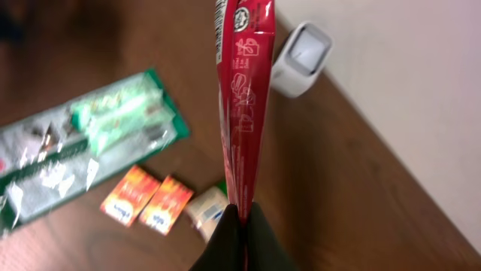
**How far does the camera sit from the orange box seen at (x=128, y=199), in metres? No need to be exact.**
0.36

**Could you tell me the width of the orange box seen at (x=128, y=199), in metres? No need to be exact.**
0.05

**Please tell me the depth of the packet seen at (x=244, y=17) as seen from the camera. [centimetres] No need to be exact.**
8

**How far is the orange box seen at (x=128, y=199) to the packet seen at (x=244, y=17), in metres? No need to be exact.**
0.35

